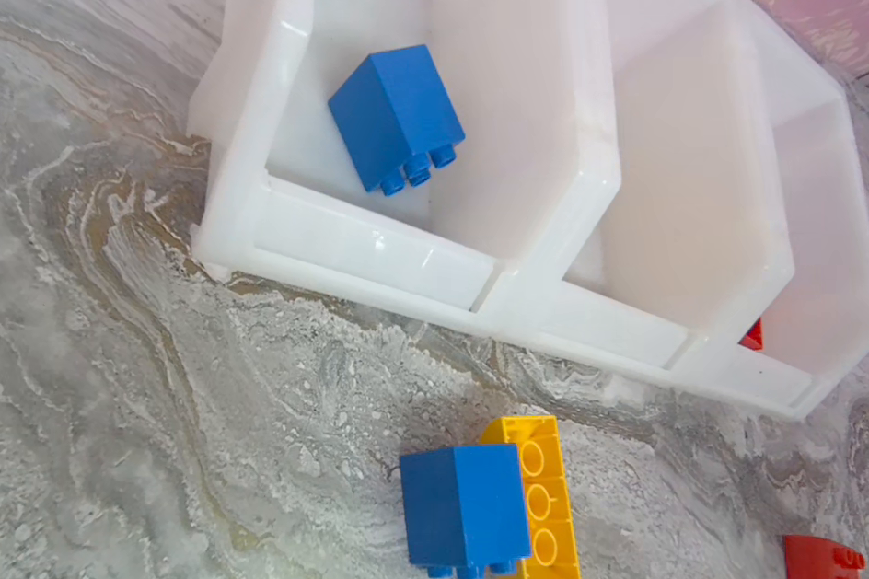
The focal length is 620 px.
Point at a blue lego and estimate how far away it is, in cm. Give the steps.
Position in the image: (401, 132)
Edge pixels: (344, 141), (449, 97)
Span in the image = √((449 − 344)² + (141 − 97)²) = 114 px
True span ≈ 4.3 cm
Distance from the camera = focal length × true span ÷ span in the image = 620 × 4.3 ÷ 114 = 23.4 cm
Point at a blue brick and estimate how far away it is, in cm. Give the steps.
Position in the image: (463, 484)
Edge pixels: (405, 520), (525, 507)
Span in the image = √((525 − 405)² + (520 − 507)²) = 121 px
True span ≈ 4.3 cm
Distance from the camera = focal length × true span ÷ span in the image = 620 × 4.3 ÷ 121 = 22.0 cm
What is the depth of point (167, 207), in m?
0.210
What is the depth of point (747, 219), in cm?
27.5
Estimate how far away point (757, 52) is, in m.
0.324
